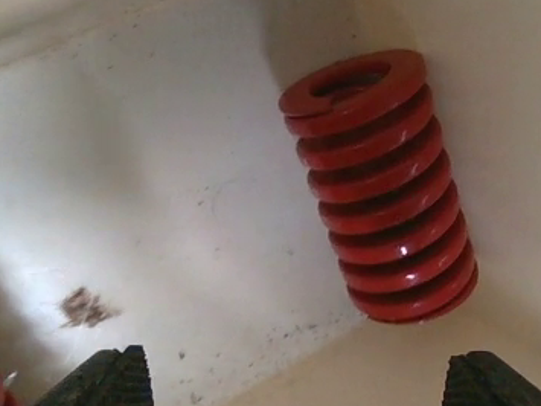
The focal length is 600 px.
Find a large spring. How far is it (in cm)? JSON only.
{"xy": [378, 188], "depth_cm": 11.2}
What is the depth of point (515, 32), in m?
0.095
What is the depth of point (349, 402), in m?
0.135
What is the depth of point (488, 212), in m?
0.124
